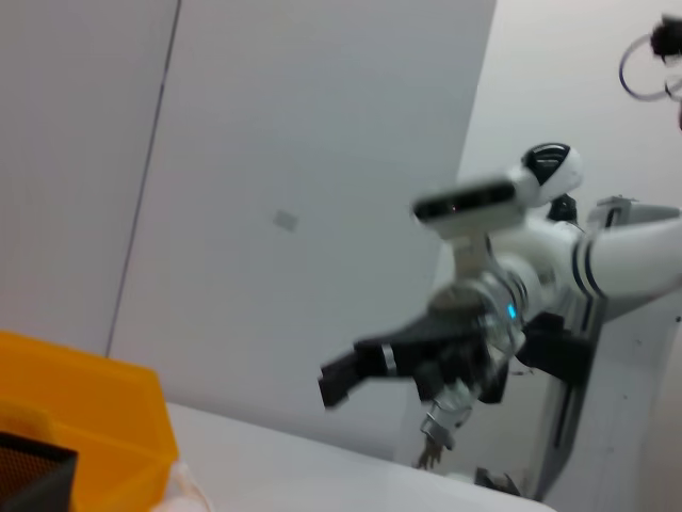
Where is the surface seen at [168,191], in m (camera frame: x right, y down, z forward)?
(-0.212, -0.087, 0.837)

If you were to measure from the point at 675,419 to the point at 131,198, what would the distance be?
2449 mm

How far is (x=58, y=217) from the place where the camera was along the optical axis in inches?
30.07

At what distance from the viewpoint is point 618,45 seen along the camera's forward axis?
7.916 ft

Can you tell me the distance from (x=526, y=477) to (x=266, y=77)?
1.664m

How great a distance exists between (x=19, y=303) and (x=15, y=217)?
0.116m

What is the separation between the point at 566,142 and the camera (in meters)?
2.460

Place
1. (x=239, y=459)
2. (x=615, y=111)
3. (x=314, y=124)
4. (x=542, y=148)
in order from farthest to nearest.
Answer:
(x=615, y=111), (x=542, y=148), (x=314, y=124), (x=239, y=459)

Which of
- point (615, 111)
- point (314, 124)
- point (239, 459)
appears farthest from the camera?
point (615, 111)

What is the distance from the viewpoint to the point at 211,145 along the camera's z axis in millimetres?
831

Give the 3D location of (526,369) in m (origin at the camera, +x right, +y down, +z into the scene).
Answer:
(0.681, 0.391, 2.308)

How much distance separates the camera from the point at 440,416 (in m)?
1.948

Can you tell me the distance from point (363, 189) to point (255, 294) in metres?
0.192

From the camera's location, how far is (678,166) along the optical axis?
2.430 m

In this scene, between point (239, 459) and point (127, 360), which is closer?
point (239, 459)

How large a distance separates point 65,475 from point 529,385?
2335 mm

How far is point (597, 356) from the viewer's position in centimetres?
186.0

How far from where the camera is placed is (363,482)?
0.688m

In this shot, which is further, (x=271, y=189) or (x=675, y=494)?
(x=675, y=494)

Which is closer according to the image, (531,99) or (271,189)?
(271,189)

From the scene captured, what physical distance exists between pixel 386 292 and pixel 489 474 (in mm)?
1701

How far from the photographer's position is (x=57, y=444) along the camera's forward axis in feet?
1.255

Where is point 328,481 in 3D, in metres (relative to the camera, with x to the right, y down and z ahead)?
(-0.006, 0.229, 0.672)
